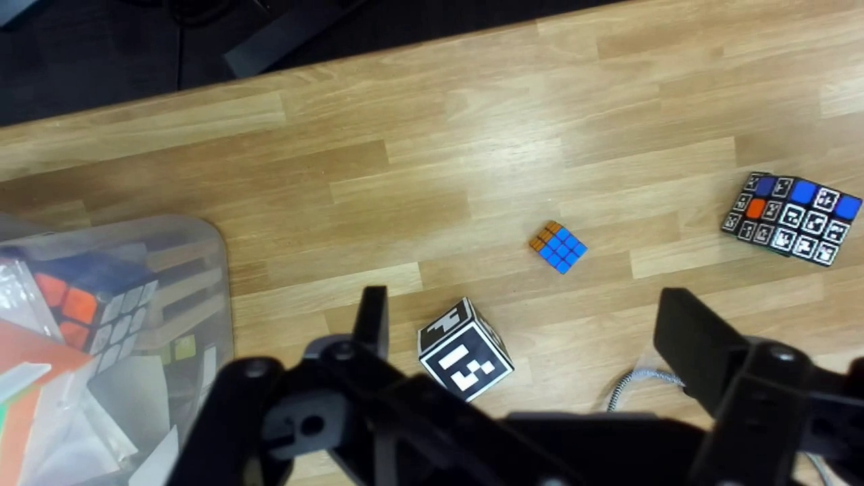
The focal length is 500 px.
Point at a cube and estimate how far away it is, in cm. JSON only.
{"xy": [466, 361], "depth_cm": 38.6}
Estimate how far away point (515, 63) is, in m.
0.404
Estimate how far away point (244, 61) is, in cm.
104.3
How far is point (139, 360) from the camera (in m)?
0.296
